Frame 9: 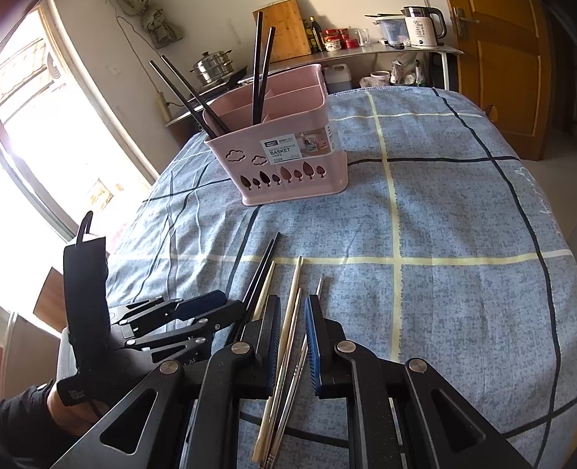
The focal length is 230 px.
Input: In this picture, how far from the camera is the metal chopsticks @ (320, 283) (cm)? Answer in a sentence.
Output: The distance from the camera to the metal chopsticks @ (320, 283) comes out to 20.3 cm.
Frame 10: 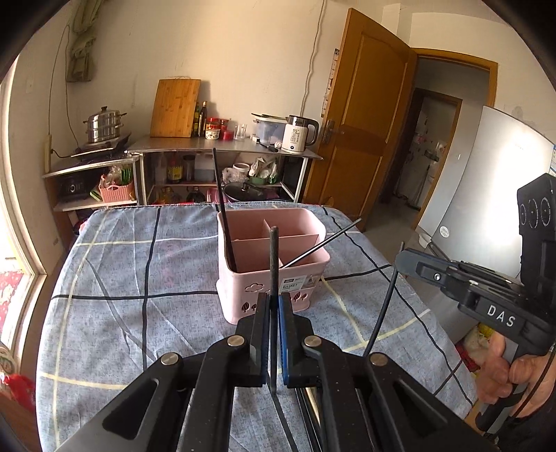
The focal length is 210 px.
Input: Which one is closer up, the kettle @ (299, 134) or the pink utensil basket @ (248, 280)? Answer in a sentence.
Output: Out of the kettle @ (299, 134) and the pink utensil basket @ (248, 280), closest to the camera is the pink utensil basket.
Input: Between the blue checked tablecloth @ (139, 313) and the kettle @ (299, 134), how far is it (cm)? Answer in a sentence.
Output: The kettle @ (299, 134) and the blue checked tablecloth @ (139, 313) are 121.6 cm apart.
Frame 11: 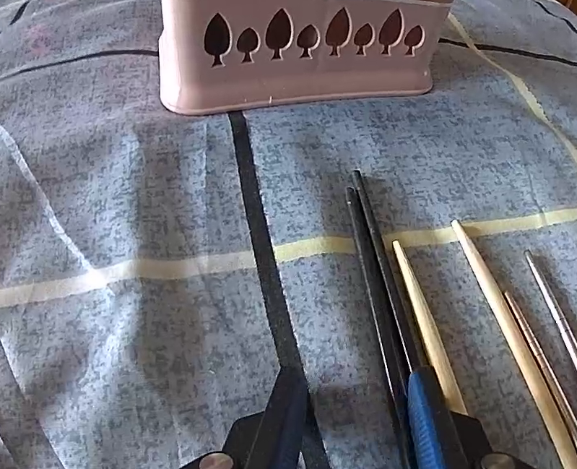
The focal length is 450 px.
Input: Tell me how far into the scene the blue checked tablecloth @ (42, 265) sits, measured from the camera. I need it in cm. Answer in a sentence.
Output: The distance from the camera to the blue checked tablecloth @ (42, 265) is 14.2 cm.
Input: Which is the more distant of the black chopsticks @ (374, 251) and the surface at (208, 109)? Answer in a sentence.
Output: Checking the black chopsticks @ (374, 251) against the surface at (208, 109), the farther from the camera turns out to be the surface at (208, 109).
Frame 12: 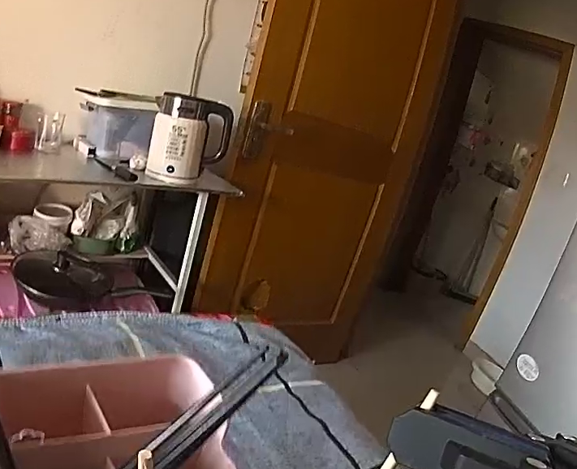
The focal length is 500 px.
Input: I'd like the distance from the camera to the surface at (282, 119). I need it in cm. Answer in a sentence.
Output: The distance from the camera to the surface at (282, 119) comes out to 152.5 cm.
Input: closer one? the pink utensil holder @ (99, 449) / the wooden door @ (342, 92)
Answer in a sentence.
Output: Looking at the pink utensil holder @ (99, 449) and the wooden door @ (342, 92), the camera sits closer to the pink utensil holder.
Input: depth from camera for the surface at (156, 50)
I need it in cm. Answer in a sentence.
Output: From where the picture was taken, the surface at (156, 50) is about 157.3 cm away.
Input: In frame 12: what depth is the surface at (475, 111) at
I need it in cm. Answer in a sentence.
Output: Measured from the camera, the surface at (475, 111) is 347.7 cm away.
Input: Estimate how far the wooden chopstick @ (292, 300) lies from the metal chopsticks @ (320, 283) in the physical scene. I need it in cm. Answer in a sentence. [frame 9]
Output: The real-world distance between the metal chopsticks @ (320, 283) and the wooden chopstick @ (292, 300) is approximately 2.9 cm.
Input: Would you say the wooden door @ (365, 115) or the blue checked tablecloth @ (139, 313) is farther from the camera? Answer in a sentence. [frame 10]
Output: Of the wooden door @ (365, 115) and the blue checked tablecloth @ (139, 313), the one farther from the camera is the wooden door.
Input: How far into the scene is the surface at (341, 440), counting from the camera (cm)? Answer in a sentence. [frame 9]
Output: The surface at (341, 440) has a depth from the camera of 11.4 cm.
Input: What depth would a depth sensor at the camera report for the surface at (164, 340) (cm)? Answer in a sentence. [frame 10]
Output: Along the camera's viewing axis, the surface at (164, 340) is 24.7 cm out.
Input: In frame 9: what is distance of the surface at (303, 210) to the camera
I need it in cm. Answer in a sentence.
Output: The camera depth at the surface at (303, 210) is 27.0 cm.
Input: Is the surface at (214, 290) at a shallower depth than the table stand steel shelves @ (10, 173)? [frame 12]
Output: No
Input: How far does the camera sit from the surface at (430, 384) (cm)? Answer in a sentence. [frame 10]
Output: Measured from the camera, the surface at (430, 384) is 23.3 cm away.
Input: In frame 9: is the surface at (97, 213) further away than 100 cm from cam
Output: Yes
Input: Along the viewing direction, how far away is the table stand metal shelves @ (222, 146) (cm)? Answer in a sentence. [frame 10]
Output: Looking through the camera, the table stand metal shelves @ (222, 146) are about 113.6 cm away.
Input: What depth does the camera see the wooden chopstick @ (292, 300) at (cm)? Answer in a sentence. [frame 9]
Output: The distance from the camera to the wooden chopstick @ (292, 300) comes out to 20.1 cm.
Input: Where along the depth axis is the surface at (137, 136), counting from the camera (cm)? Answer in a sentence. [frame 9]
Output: The surface at (137, 136) appears at a camera distance of 114.6 cm.
